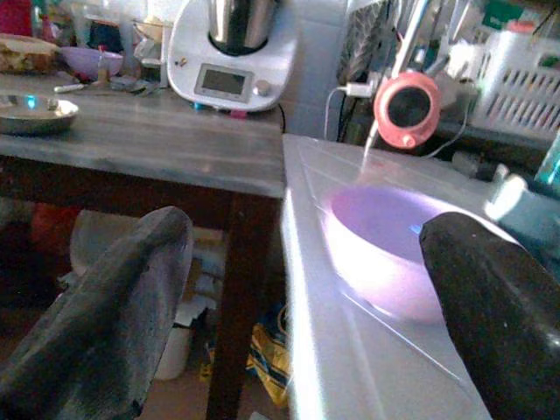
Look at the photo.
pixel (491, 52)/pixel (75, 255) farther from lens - pixel (75, 255)
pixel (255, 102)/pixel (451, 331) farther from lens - pixel (255, 102)
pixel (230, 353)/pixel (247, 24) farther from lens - pixel (247, 24)
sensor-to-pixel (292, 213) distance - 36.7 cm
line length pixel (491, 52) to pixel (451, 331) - 77.9 cm
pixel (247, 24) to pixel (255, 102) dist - 17.2 cm
